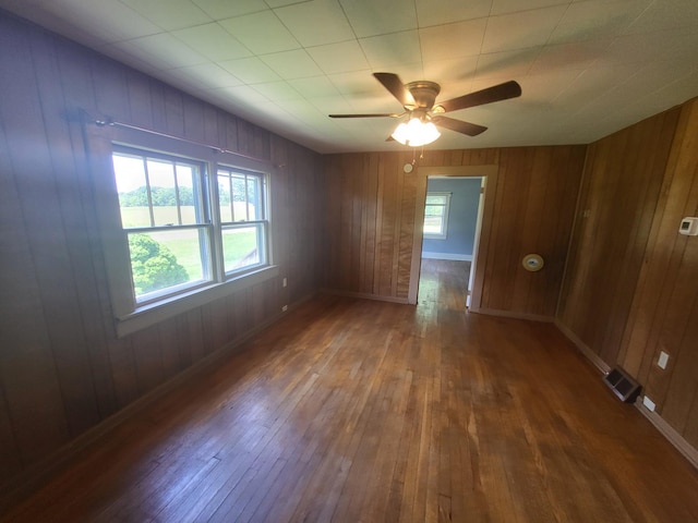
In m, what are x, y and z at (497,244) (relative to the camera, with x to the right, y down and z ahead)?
(2.17, -0.25, 3.85)

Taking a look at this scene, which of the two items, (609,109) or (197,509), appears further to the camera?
(609,109)

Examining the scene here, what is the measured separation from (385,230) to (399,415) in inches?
112

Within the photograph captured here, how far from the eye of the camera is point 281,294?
3.70 meters

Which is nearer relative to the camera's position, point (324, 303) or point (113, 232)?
point (113, 232)

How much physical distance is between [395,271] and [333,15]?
3.51 meters

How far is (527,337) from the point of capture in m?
3.34

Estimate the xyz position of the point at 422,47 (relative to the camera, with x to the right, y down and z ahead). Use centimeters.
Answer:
(40, -116, 143)

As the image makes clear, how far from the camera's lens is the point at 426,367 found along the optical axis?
2.62m

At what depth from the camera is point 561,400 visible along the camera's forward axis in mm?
2195

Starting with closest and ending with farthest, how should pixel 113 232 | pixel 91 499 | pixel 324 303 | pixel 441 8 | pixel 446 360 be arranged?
1. pixel 441 8
2. pixel 91 499
3. pixel 113 232
4. pixel 446 360
5. pixel 324 303

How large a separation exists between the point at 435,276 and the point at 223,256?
190 inches

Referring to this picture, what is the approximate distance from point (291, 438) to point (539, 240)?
3.87 metres

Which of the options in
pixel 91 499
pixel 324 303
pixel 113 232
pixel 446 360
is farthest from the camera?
pixel 324 303

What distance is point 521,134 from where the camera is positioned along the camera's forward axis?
119 inches

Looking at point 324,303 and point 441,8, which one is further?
point 324,303

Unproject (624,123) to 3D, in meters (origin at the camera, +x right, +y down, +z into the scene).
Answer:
(2.62, -1.31, 2.52)

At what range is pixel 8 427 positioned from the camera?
1339mm

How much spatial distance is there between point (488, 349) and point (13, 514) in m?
3.66

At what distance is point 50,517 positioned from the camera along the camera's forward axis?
4.23 ft

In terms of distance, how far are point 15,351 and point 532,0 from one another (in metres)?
2.91

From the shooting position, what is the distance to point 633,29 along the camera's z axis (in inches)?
49.1

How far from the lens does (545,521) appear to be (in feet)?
4.31
